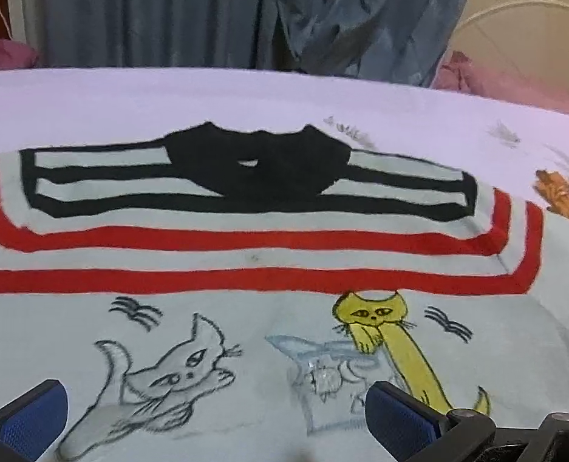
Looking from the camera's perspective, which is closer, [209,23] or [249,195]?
[249,195]

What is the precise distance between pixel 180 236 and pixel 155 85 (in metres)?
0.252

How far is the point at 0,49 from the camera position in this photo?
1259 millimetres

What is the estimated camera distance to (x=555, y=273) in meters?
0.329

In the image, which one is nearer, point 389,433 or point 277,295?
point 389,433

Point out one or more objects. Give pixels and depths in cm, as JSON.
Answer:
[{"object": "small striped sweater", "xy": [218, 275], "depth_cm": 27.4}, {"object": "black collar", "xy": [254, 166], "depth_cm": 36.4}]

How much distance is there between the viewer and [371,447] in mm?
202

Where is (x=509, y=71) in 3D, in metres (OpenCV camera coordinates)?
(0.945, -0.667, 1.634)

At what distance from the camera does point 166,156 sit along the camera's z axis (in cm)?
35.8

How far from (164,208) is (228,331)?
0.365 feet

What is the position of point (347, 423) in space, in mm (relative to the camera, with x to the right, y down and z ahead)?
(34, 94, 210)

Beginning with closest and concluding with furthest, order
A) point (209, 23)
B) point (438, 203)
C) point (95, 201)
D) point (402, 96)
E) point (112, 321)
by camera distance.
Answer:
1. point (112, 321)
2. point (95, 201)
3. point (438, 203)
4. point (402, 96)
5. point (209, 23)

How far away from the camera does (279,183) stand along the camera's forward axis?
35.3 cm

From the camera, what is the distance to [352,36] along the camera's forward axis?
1.358 metres

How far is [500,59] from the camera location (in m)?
1.604

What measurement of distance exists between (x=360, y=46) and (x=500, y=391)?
1.391 metres

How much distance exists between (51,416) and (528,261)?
1.135ft

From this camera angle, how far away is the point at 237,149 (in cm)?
37.7
